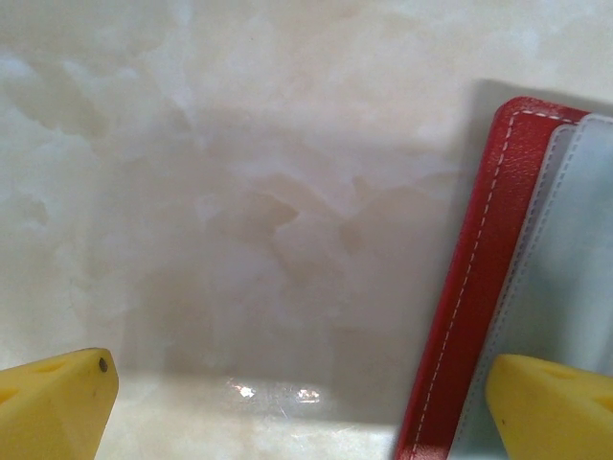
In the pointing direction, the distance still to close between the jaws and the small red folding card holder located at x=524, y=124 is 1.8 centimetres.
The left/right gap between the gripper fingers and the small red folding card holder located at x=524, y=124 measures 5.0 centimetres to the right.
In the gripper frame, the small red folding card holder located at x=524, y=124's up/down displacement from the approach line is 5.7 centimetres up.
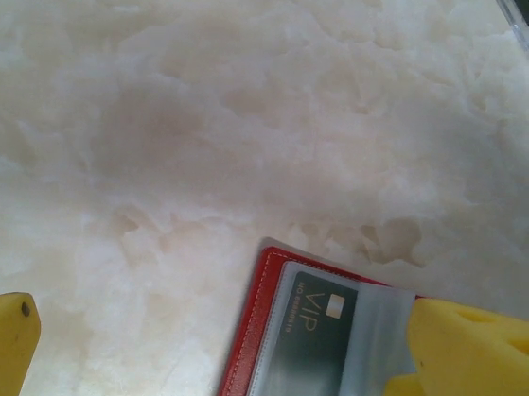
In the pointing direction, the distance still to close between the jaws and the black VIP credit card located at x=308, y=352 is 5.8 centimetres.
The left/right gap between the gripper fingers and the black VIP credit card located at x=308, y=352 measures 4.3 centimetres to the right.
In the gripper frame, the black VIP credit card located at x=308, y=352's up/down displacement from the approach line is 8.7 centimetres down.
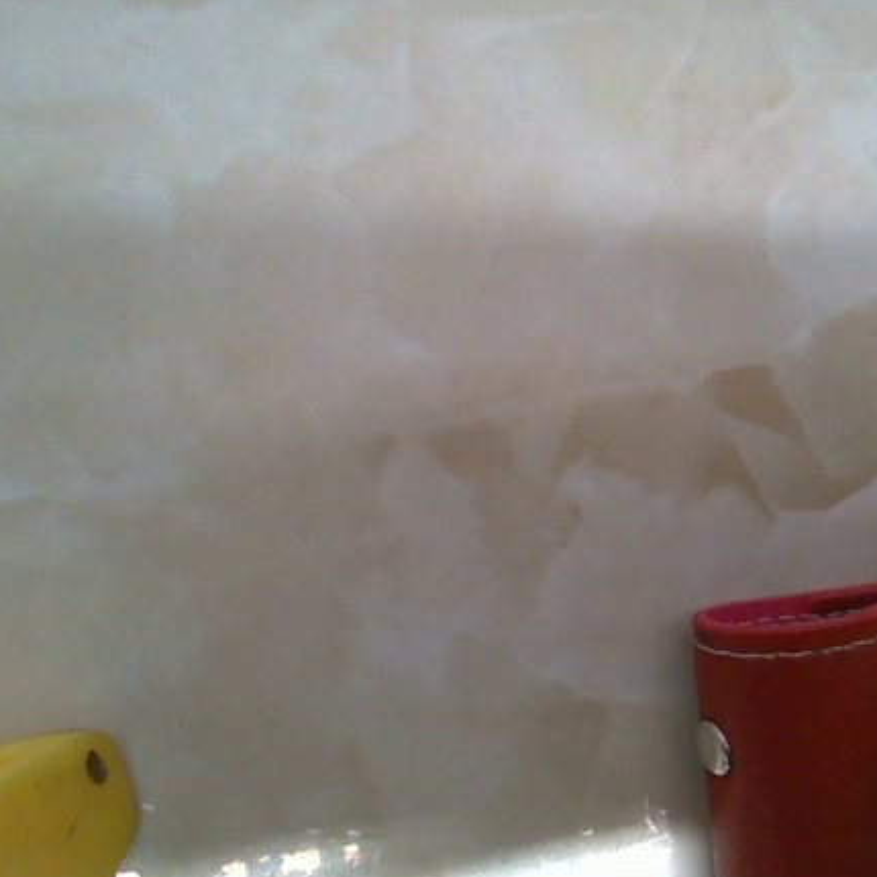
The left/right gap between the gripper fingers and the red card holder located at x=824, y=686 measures 3.6 centimetres to the right.
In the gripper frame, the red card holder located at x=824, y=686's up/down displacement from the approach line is 1.0 centimetres up.
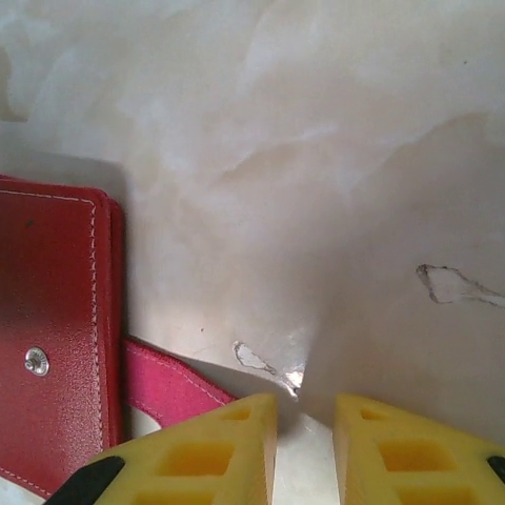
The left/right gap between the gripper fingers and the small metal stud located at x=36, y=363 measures 8.0 centimetres to the left.
